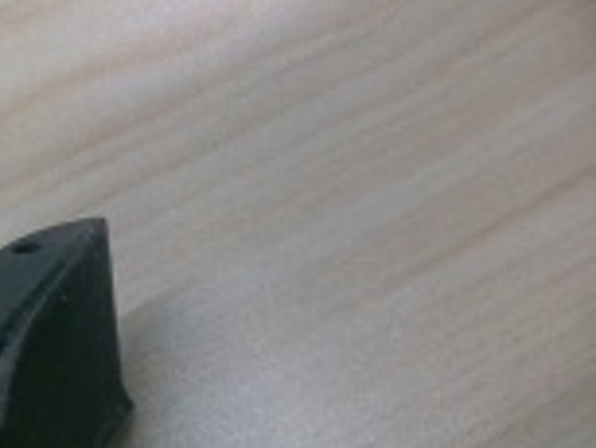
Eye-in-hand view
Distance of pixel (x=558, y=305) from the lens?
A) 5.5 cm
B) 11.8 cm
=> B
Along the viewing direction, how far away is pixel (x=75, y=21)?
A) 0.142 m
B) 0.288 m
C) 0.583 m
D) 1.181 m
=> A
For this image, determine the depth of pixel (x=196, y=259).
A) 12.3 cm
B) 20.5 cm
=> A
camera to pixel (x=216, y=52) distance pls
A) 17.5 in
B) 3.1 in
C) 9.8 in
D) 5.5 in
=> D
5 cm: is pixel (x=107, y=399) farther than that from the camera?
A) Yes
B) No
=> A
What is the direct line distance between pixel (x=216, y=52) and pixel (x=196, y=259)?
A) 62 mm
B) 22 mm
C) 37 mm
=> C
